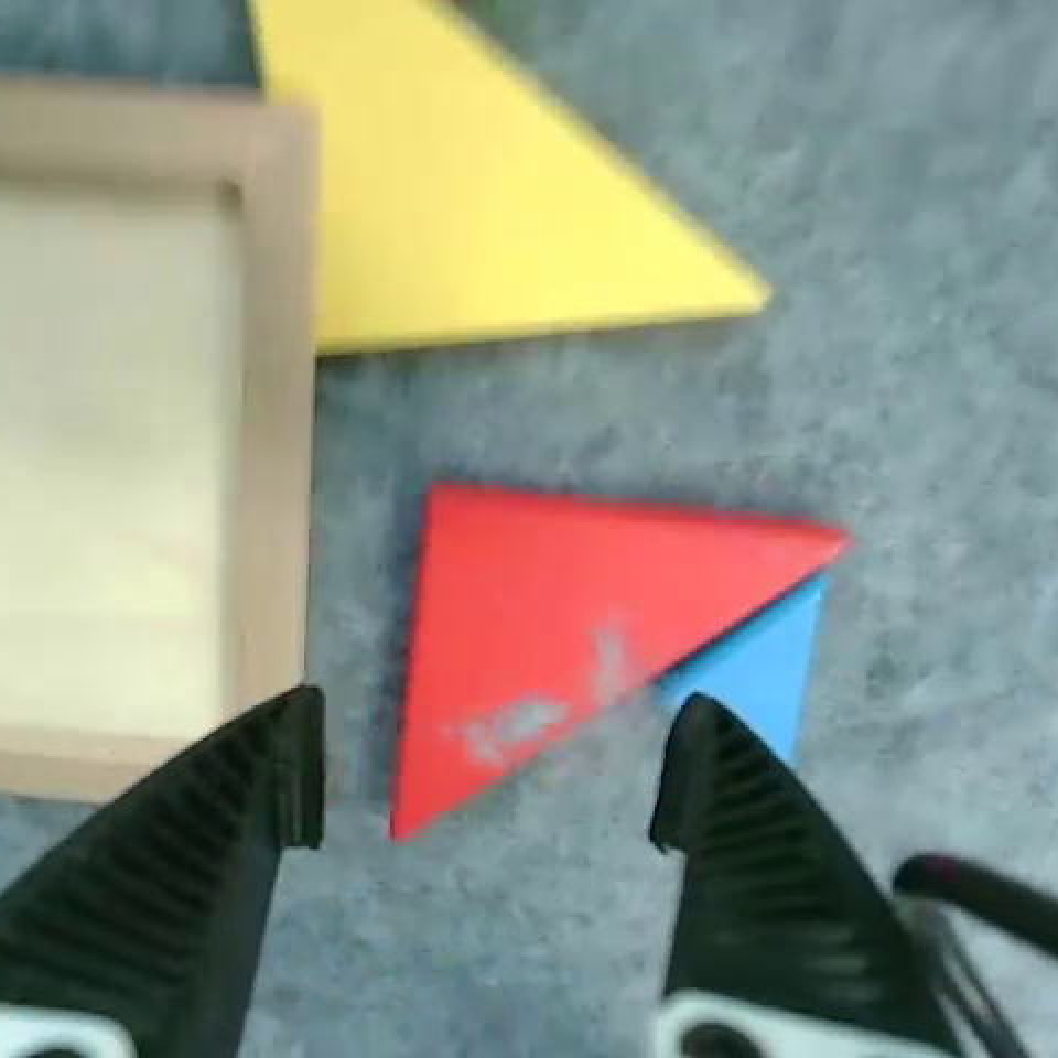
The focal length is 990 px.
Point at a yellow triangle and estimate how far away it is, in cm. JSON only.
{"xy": [481, 219], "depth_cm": 14.1}
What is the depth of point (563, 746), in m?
0.18
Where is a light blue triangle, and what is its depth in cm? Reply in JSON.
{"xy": [754, 666], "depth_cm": 16.2}
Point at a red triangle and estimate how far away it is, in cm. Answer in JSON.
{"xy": [554, 600], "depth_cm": 16.0}
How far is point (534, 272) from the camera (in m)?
0.14
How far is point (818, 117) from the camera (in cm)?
14.2
